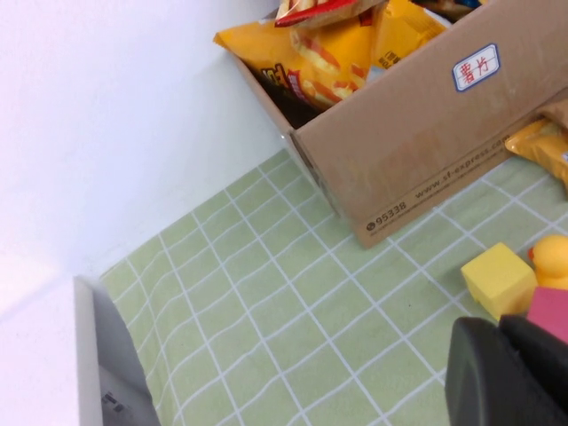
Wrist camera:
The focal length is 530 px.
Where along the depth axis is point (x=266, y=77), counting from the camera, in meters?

0.501 meters.

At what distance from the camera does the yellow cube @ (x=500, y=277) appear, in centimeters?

37.7 centimeters.

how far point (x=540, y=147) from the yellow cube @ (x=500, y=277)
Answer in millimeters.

137 millimeters.

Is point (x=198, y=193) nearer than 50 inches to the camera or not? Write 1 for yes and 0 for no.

1

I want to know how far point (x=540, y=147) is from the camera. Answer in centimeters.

44.7 centimeters.

